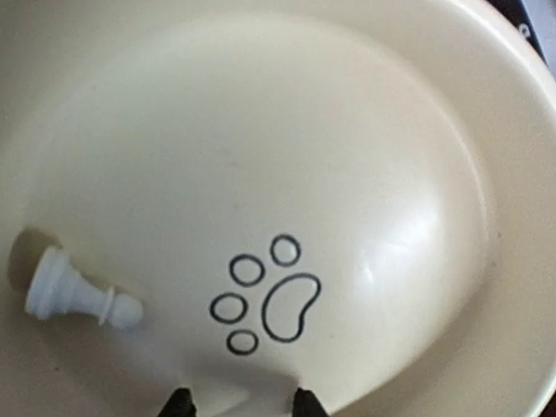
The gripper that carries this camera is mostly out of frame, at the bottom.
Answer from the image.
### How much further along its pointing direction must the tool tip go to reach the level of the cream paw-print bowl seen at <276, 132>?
Approx. 1.3cm.

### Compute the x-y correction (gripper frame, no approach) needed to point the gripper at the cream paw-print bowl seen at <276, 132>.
Right 0.5cm, then up 6.5cm.

